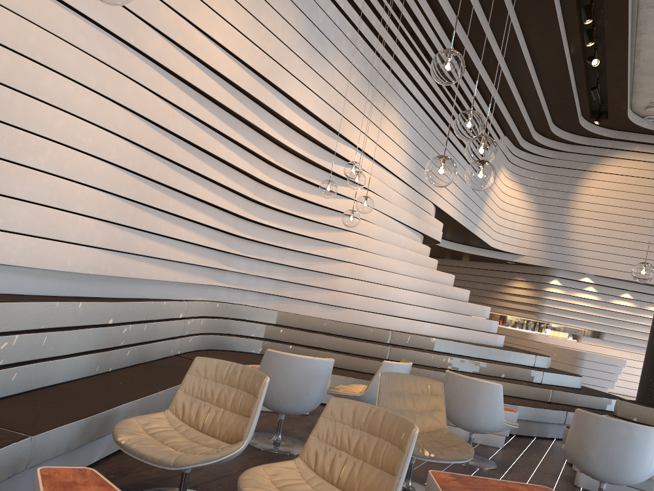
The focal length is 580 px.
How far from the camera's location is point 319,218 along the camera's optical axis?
654cm

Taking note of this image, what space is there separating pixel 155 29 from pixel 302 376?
99.7 inches

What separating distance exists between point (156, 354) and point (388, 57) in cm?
432

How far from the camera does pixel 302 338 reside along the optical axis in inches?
262

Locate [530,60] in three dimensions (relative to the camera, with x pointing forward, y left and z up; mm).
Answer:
(10273, -3478, 3131)

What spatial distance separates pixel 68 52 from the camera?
3.29 m

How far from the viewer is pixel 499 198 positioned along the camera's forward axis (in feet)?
43.3

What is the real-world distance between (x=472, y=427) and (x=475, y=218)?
7.32m

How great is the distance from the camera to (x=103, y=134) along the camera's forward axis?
360 centimetres

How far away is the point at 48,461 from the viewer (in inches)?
111

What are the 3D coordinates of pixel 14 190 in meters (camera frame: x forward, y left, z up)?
(3.07, 1.65, 0.29)

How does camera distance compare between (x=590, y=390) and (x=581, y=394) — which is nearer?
(x=581, y=394)

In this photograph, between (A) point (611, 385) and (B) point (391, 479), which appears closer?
(B) point (391, 479)

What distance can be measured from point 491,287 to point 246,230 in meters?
10.9

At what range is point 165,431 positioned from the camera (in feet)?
9.80

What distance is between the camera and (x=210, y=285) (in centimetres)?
621

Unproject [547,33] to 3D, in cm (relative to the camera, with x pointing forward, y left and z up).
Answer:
(935, -341, 326)

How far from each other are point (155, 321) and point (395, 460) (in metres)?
2.99

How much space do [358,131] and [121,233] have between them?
333 cm

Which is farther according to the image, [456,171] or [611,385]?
[611,385]

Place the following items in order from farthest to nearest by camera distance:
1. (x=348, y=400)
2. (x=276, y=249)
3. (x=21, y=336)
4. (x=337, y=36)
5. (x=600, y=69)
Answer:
(x=600, y=69) > (x=276, y=249) > (x=337, y=36) > (x=21, y=336) > (x=348, y=400)

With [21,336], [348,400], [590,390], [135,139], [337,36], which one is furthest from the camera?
[590,390]

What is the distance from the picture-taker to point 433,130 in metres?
8.70
